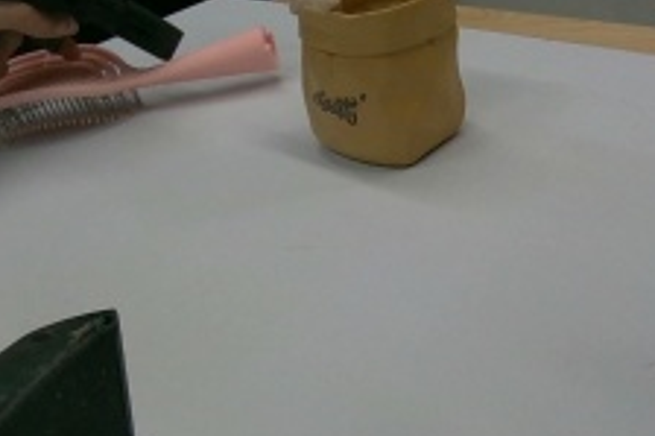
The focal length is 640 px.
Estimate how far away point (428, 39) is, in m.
0.28
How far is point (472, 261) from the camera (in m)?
0.25
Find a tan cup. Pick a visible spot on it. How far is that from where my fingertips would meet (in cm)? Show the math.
Where the fingertips would meet: pixel (428, 338), depth ≈ 11.2 cm
Tan cup: pixel (384, 71), depth ≈ 28.6 cm
Forward = object depth − fingertip depth = 28.6 − 11.2 = 17.4 cm
Right of the fingertips ≈ -0.6 cm
Down from the fingertips ≈ -10.7 cm
Distance = √(forward² + right² + down²) = √(17.4² + (-0.6)² + (-10.7)²) = 20.4 cm
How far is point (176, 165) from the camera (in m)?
0.37
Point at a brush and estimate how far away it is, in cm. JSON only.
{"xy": [127, 80], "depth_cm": 42.6}
